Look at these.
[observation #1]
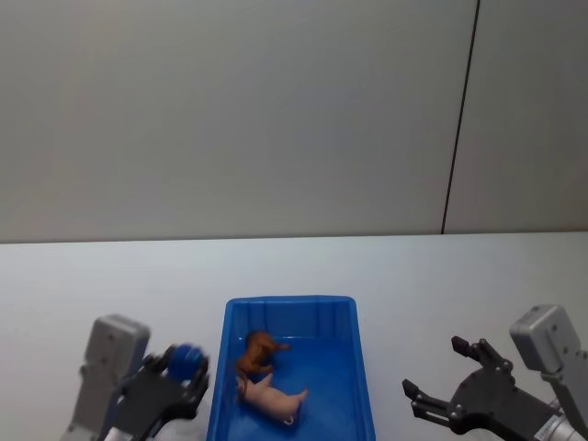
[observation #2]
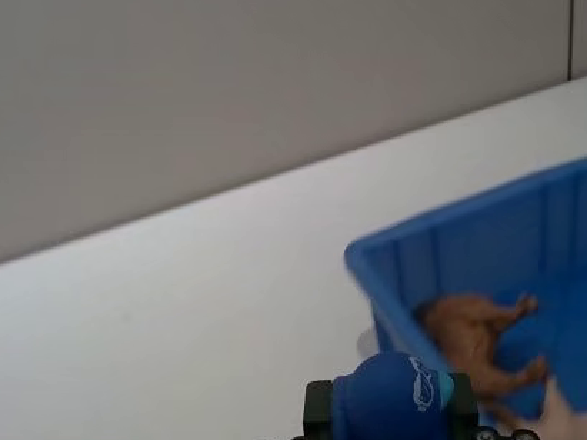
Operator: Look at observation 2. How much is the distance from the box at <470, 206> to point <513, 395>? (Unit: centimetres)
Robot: About 10.1 cm
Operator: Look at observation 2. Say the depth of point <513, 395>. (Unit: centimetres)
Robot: About 27.1 cm
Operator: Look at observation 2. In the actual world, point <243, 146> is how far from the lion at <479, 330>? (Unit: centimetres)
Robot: About 32.5 cm
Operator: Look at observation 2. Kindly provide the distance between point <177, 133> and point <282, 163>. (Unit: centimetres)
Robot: About 10.3 cm
